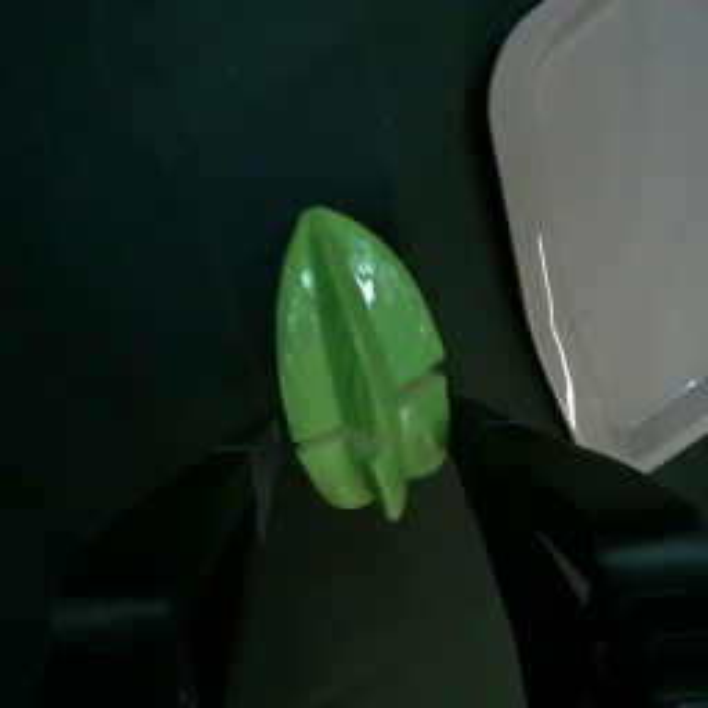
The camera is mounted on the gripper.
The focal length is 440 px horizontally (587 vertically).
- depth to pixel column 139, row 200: 13.3 centimeters.
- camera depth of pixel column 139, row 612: 6.9 centimeters.
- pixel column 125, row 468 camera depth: 15.9 centimeters.
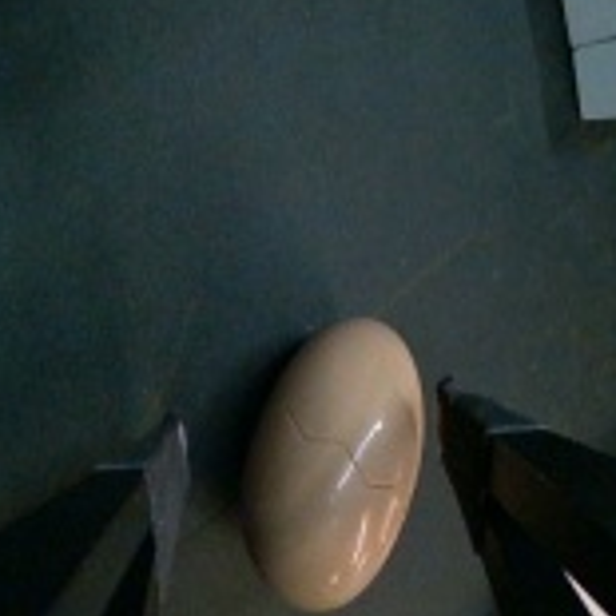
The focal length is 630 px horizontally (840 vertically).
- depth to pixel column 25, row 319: 14.6 centimeters.
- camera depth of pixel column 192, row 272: 16.4 centimeters.
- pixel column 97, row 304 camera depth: 15.2 centimeters.
